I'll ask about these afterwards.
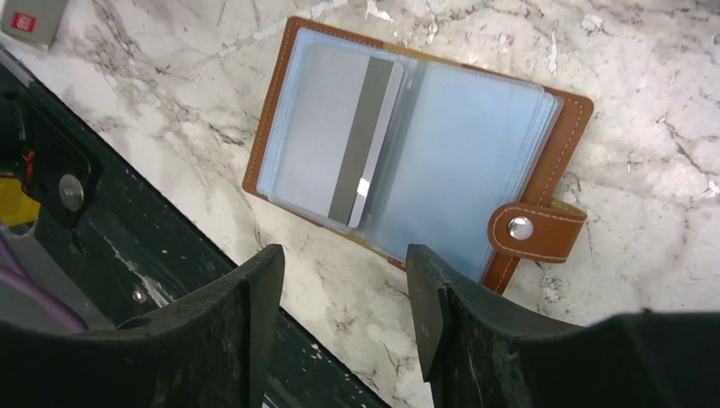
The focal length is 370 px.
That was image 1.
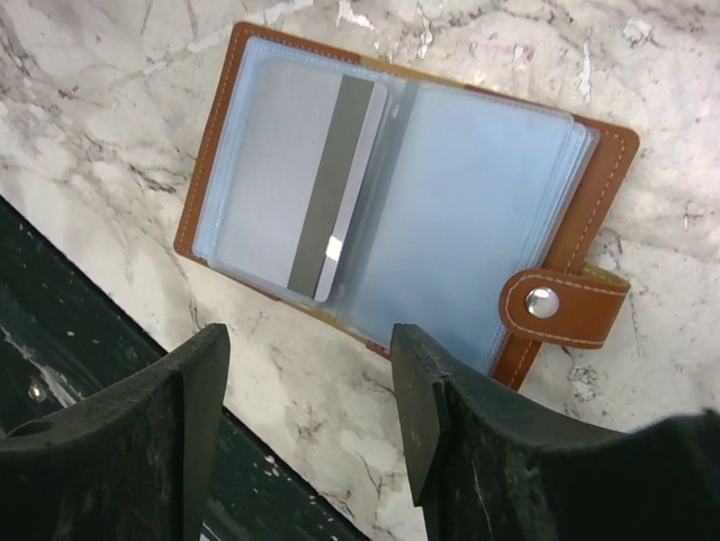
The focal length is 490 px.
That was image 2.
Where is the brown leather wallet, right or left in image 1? Right
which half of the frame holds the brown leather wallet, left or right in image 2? Right
